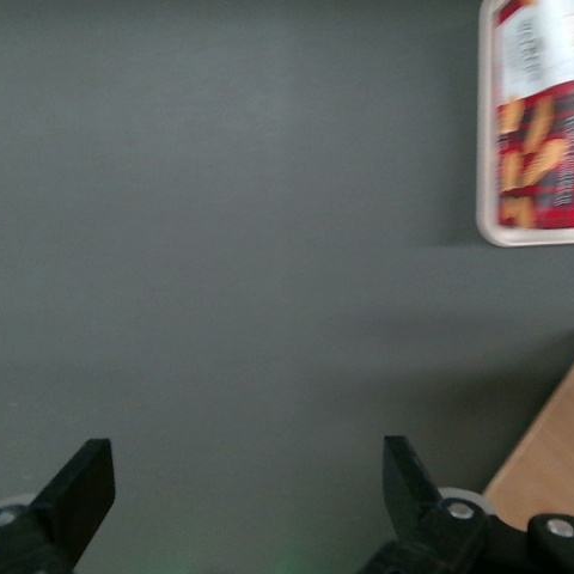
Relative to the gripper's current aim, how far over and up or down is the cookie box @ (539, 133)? right 24.2 cm; up 15.0 cm
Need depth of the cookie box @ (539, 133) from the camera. 40.2 cm
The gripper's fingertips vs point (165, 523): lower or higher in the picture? higher
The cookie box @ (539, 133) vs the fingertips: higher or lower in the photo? higher
